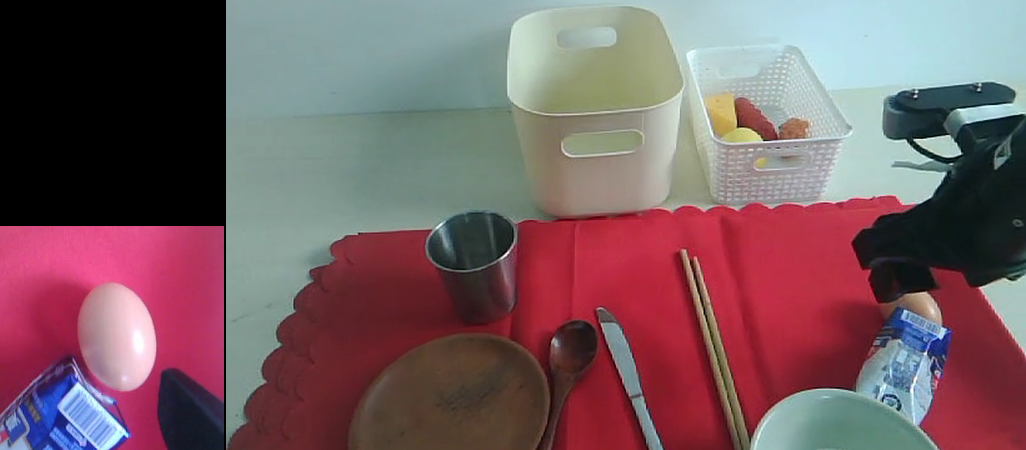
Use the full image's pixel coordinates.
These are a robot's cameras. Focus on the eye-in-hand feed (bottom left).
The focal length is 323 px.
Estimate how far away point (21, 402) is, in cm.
17.1
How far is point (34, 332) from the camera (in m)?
0.20
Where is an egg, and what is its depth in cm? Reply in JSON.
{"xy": [117, 335], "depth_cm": 15.8}
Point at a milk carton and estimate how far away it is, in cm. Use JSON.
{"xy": [58, 429], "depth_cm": 15.3}
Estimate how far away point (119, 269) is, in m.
0.20
